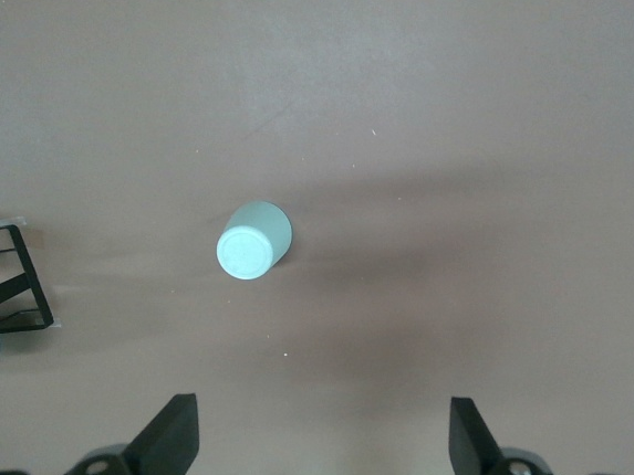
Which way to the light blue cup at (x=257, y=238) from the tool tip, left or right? left
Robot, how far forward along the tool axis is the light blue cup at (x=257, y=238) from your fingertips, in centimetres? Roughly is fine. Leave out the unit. 26
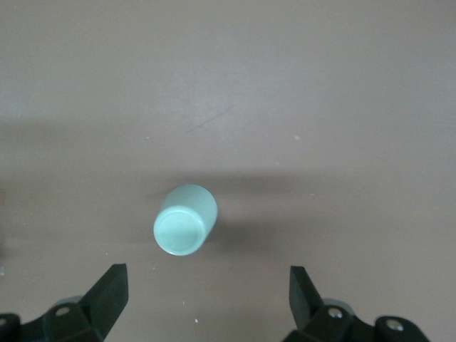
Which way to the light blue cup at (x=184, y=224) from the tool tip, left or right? left
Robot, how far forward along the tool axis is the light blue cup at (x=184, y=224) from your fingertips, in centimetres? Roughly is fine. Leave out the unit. 13
